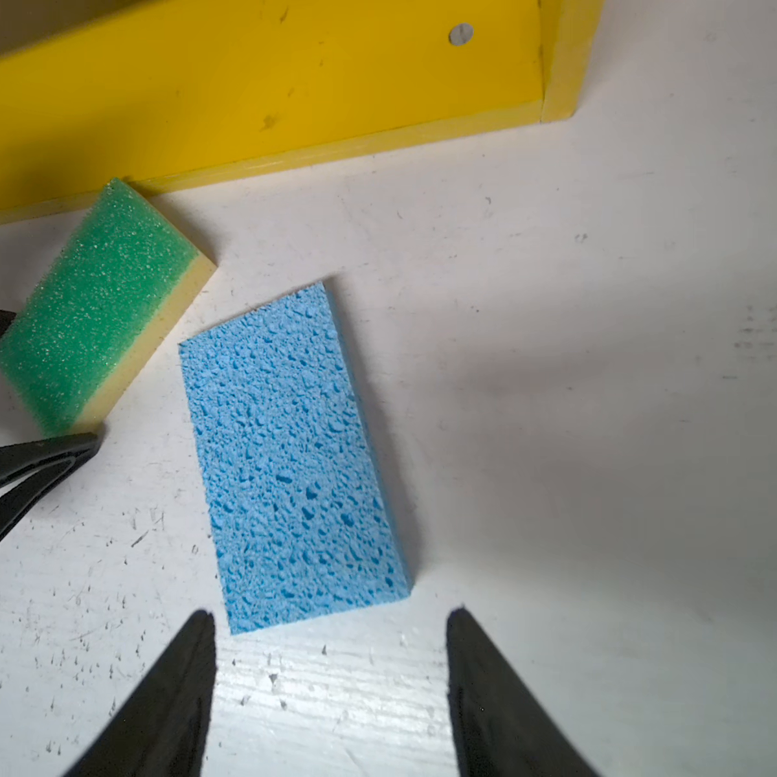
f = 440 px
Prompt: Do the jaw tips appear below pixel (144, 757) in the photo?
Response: No

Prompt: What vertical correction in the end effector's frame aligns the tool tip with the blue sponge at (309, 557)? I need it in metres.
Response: Down by 0.04 m

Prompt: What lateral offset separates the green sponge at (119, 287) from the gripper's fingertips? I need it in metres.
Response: Left by 0.10 m

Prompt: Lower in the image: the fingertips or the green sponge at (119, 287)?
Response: The fingertips

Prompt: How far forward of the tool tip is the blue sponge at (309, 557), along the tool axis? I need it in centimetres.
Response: 6 cm

